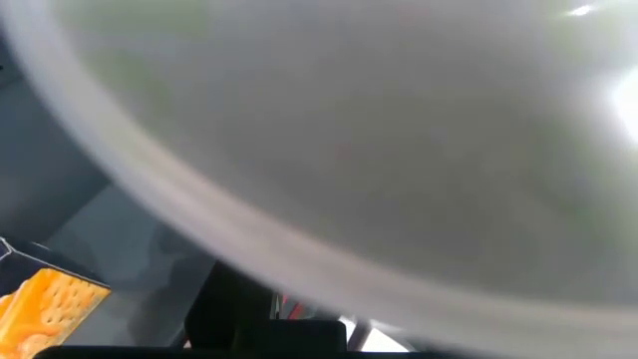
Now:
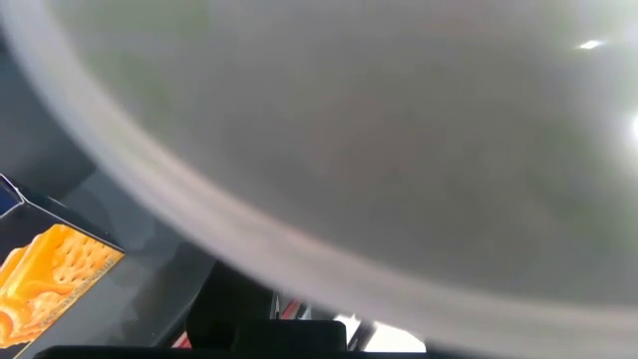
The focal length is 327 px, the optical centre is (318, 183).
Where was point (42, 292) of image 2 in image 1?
[30, 335]
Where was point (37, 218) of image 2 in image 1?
[23, 265]
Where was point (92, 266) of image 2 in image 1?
[78, 305]
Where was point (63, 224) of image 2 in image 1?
[49, 268]
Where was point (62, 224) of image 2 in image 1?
[48, 268]
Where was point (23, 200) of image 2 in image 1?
[10, 250]
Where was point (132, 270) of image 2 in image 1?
[118, 305]
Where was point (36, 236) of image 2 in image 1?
[23, 282]
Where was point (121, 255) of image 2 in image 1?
[106, 292]
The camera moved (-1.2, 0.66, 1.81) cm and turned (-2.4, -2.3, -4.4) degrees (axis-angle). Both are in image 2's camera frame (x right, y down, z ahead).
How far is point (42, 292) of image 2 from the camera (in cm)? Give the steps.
Match in image 1: (30, 335)
Lens distortion: small
Without the rotation = (30, 335) rotated by (2.4, 2.3, 4.4) degrees = (47, 293)
Shift in x = 47 - 42 = 5 px, too small to triangulate
Depth ≈ 18.3 cm
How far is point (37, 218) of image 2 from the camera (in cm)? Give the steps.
Match in image 1: (23, 265)
Lens distortion: small
Without the rotation = (23, 265) rotated by (2.4, 2.3, 4.4) degrees = (44, 227)
Shift in y = 227 - 218 = 9 px, too small to triangulate
Depth ≈ 15.4 cm
